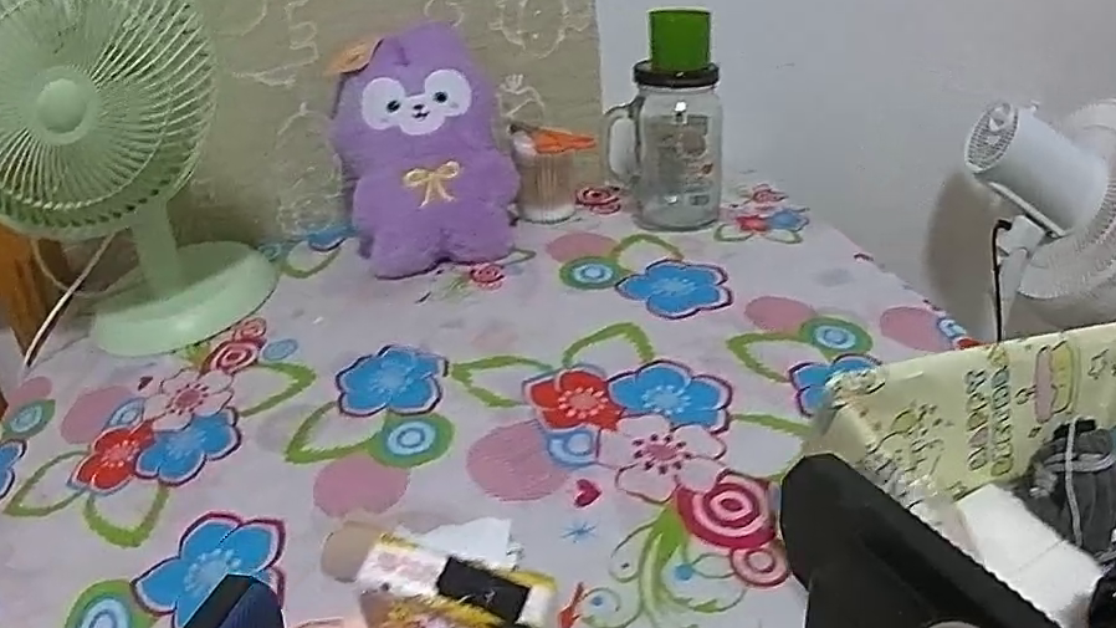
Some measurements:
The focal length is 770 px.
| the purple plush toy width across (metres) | 0.122 |
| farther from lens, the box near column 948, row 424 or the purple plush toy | purple plush toy |
